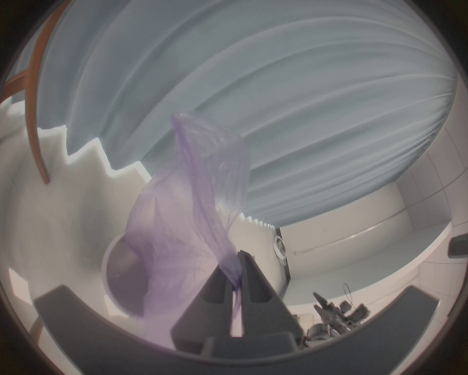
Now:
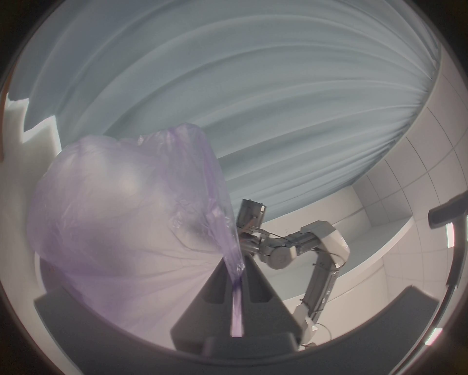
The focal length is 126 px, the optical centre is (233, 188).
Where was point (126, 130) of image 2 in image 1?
[172, 147]
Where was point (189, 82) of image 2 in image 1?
[226, 100]
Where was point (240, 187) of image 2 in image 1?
[280, 188]
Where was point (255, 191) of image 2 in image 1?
[294, 191]
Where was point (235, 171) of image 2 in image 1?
[275, 175]
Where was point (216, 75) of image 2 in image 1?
[252, 90]
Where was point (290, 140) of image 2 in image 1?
[330, 141]
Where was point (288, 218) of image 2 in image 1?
[328, 217]
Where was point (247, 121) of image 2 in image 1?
[285, 129]
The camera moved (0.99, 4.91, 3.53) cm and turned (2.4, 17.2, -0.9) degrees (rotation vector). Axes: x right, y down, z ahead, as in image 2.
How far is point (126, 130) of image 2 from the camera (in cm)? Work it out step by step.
In image 1: (172, 147)
Lens distortion: too large to triangulate
Depth ≈ 29.4 cm
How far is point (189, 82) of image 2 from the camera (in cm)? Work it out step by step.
In image 1: (226, 100)
Lens distortion: too large to triangulate
Depth ≈ 26.4 cm
